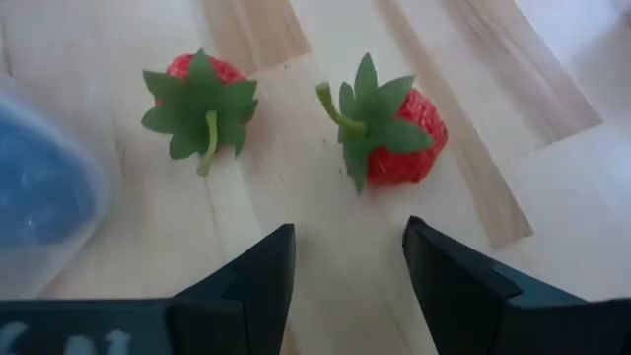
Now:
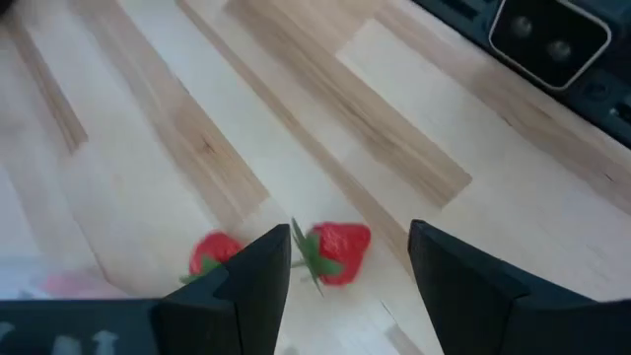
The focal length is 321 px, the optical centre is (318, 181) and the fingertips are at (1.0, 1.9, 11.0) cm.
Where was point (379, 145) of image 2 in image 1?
[486, 45]
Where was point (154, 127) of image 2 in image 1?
out of view
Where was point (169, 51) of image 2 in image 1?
out of view
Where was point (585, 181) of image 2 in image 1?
out of view
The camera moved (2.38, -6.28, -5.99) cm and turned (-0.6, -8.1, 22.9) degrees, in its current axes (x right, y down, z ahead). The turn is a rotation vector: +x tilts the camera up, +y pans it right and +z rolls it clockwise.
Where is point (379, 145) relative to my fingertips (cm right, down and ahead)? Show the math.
Match in image 1: (486, 45)
Lens distortion: small
Corrected for the turn = (486, 45) rotated by (0.6, 8.1, -22.9) degrees = (473, -38)
Parallax in y = -38 − 145 = -183 px
Pixels from centre = -38 − 181 = -219 px
Depth = (focal length × move down − pixels from centre × move ahead) / parallax = (321 × (-6.28) − (-219) × (-5.99)) / (-183) = (-2015.88 − 1311.81) / (-183) = -3327.69 / (-183) = 18.2 cm
Right of the camera = (x − centre x) × depth / focal length = (379 − 318) × 18.2 / 321 = 3.5 cm
Down from the camera = (y − centre y) × depth / focal length = (145 − 181) × 18.2 / 321 = -2.0 cm
From the fingertips = (right, down, depth) − fingertips = (3.5, -2.0, 18.2) − (1.0, 1.9, 11.0) = (2.5, -3.9, 7.2) cm
Between the fingers? no
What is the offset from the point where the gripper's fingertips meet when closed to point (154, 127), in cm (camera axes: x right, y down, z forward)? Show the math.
Match in image 1: out of view, so can't triangulate
Depth by eye ≈ 23.7 cm
Right of the camera ≈ -12.3 cm
Down from the camera ≈ -4.0 cm
From the fingertips = (right, down, depth) − fingertips = (-12.3, -4.0, 23.7) − (1.0, 1.9, 11.0) = (-13.3, -5.9, 12.7) cm
Between the fingers? no
